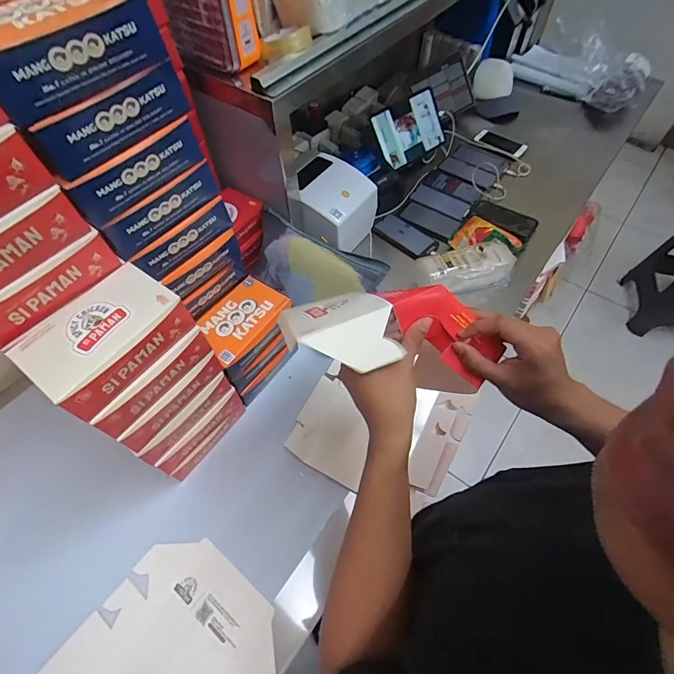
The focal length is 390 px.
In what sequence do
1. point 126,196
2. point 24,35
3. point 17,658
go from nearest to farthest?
point 24,35 → point 126,196 → point 17,658

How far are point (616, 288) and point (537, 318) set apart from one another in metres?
0.44

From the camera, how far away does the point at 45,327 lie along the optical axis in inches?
18.34

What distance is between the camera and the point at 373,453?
0.38 m

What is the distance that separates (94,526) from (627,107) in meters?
1.92

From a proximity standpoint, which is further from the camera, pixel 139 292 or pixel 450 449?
pixel 450 449

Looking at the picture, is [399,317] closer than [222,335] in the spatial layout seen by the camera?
Yes

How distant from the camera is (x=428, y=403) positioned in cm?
79.2

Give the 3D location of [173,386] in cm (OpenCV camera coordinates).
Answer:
(-23.4, 7.1, 55.5)

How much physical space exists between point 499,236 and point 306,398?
583 mm

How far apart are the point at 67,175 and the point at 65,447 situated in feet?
2.17

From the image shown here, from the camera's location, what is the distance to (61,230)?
441 mm

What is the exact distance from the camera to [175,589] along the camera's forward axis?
2.107ft

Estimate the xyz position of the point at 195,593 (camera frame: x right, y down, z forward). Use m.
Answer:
(-0.233, 0.421, 0.638)

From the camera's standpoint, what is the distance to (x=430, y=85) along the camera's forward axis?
3.663 feet

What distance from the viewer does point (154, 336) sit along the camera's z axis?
0.48m

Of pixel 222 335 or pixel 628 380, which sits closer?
pixel 222 335

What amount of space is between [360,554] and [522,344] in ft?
0.83

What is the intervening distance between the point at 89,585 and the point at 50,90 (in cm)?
88.8

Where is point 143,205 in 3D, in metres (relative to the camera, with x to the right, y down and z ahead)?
(-0.252, -0.172, 0.507)

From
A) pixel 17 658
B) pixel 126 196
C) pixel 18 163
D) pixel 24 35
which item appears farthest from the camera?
pixel 17 658

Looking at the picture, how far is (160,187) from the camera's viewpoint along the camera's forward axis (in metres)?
0.51

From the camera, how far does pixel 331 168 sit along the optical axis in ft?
3.05
